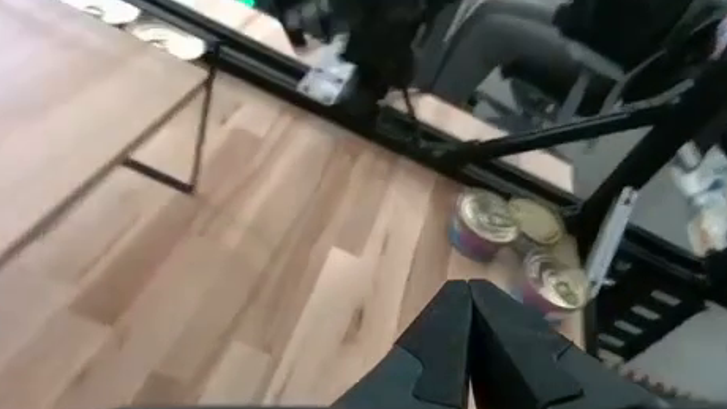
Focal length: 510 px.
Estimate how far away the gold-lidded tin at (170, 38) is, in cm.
61.6
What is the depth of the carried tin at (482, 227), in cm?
60.6
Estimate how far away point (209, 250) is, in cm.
48.6
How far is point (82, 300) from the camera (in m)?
0.408
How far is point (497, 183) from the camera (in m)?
0.726
